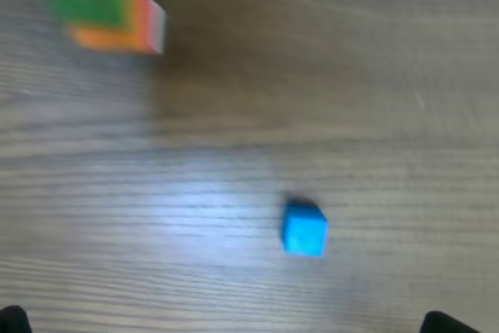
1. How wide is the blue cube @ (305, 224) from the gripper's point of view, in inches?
Probably around 1.2 in.
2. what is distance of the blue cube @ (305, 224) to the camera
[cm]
That's 26.0 cm.
